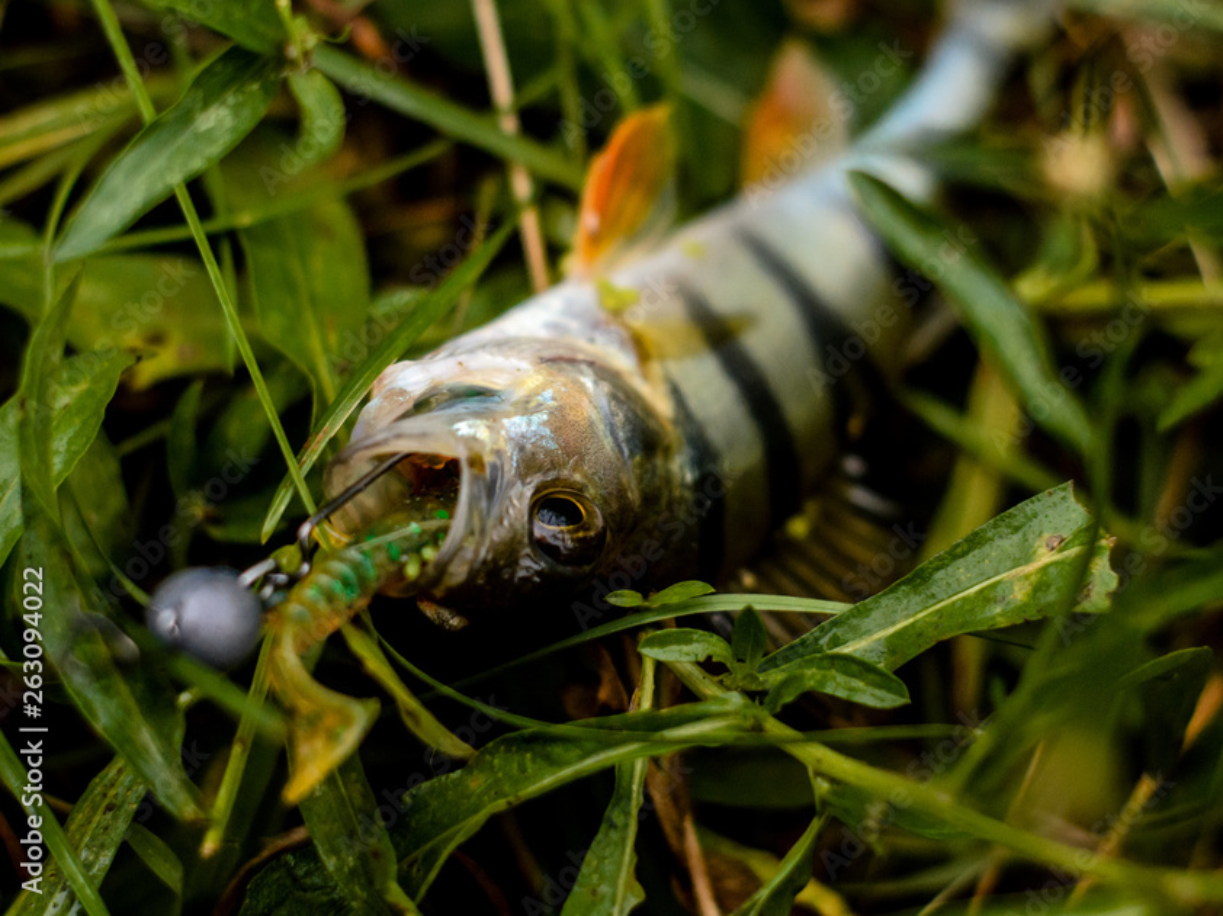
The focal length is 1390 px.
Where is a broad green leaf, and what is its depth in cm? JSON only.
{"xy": [530, 780], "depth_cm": 13.2}
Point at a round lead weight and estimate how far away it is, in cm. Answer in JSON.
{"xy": [206, 616], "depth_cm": 11.6}
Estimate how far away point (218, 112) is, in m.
0.139
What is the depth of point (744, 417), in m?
0.163
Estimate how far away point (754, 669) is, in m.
0.136
